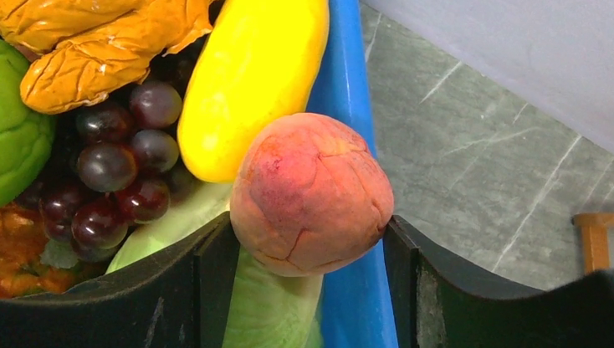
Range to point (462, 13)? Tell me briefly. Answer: Looks like 30.8 centimeters.
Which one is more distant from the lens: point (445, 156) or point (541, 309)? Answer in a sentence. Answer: It would be point (445, 156).
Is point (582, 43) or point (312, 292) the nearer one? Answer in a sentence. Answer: That would be point (312, 292).
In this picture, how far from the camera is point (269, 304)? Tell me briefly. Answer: Roughly 14.8 centimeters from the viewpoint.
